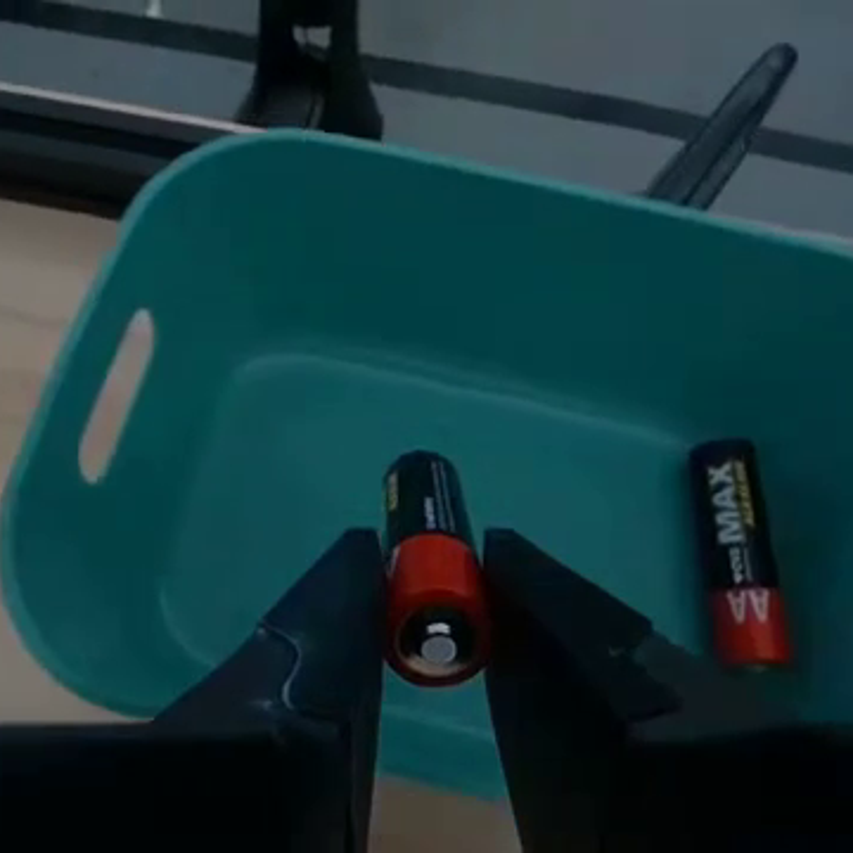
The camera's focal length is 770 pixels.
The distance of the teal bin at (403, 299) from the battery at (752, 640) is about 10.2 cm.
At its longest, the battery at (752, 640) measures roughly 4.9 cm.
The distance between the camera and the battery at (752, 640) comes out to 15.5 cm.
